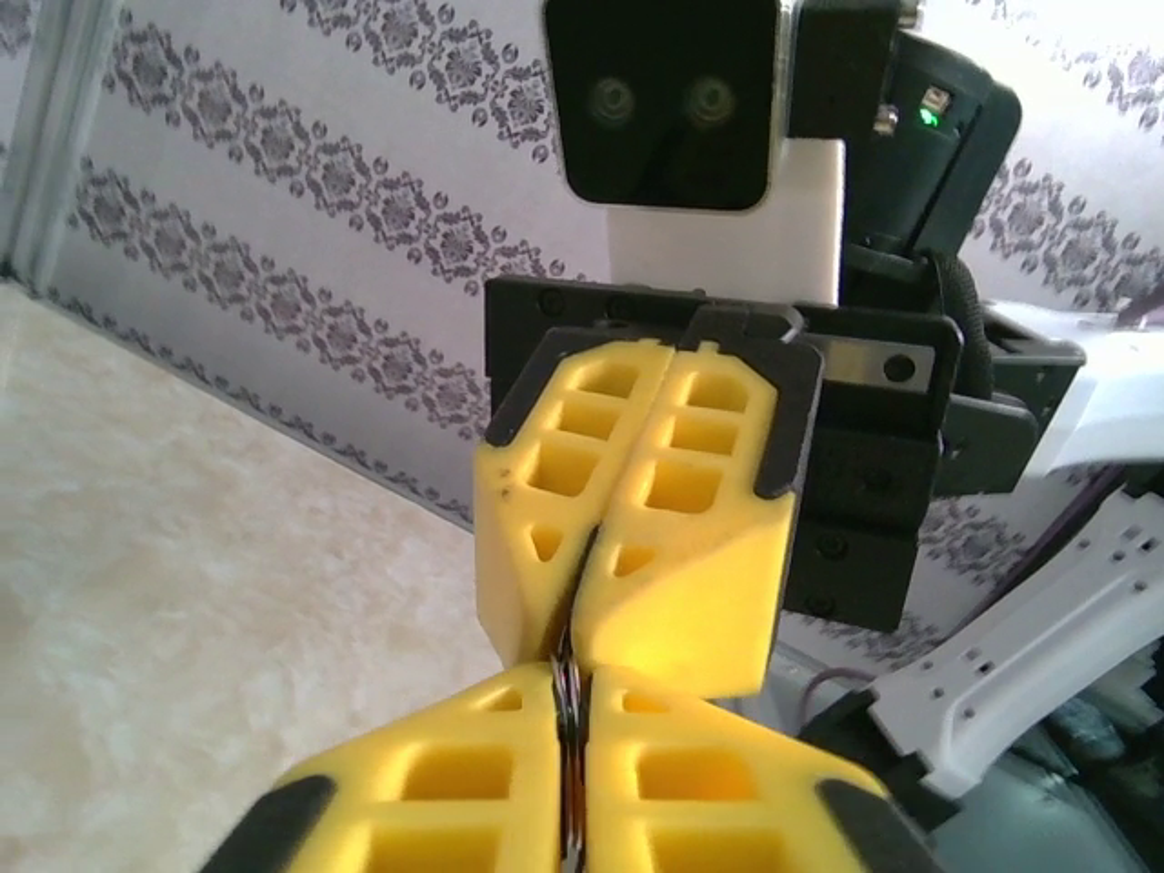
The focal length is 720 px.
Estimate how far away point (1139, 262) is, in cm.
61.8
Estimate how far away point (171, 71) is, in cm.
61.1
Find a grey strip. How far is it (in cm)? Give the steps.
Position in the image: (179, 246)
Opposite edges: (264, 331), (296, 273)
Size in the image = √((296 − 264)² + (331 − 273)²) = 66 px
Physical size ≈ 6.6 cm
Depth = focal length × physical size / size in the image = 720 × 6.6 / 66 = 72.0 cm
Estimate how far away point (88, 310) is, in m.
0.70
